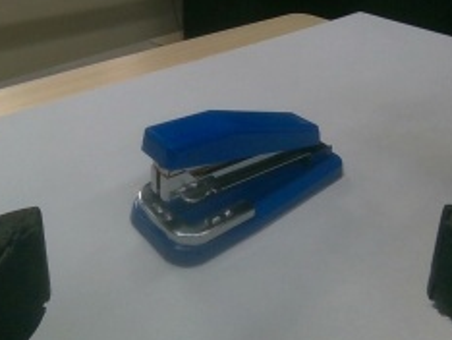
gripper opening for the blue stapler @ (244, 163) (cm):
6.8
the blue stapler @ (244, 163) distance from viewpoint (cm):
22.9
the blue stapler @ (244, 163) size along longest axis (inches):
4.6
